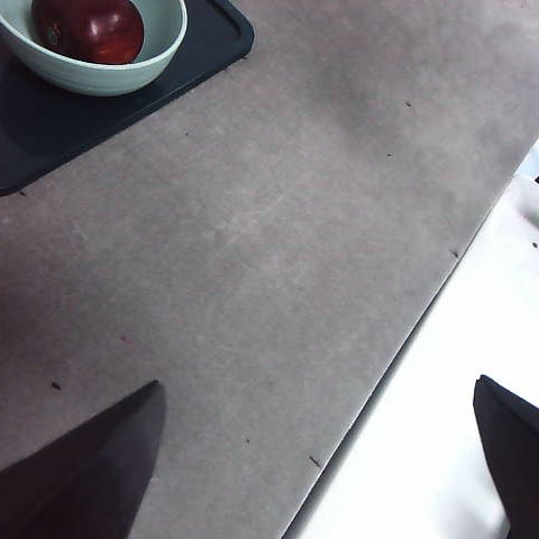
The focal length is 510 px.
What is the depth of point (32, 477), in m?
0.080
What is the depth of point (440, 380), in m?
0.388
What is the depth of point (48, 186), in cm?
32.4
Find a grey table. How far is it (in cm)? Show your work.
Pixel: (292, 248)
Opposite edges: (109, 139), (408, 331)
Apparent size = sqrt((408 - 109)^2 + (331 - 139)^2) = 355 px
True size: about 25.7 cm
Distance from the camera = focal length * true size / apparent size = 510 * 25.7 / 355 = 36.9 cm
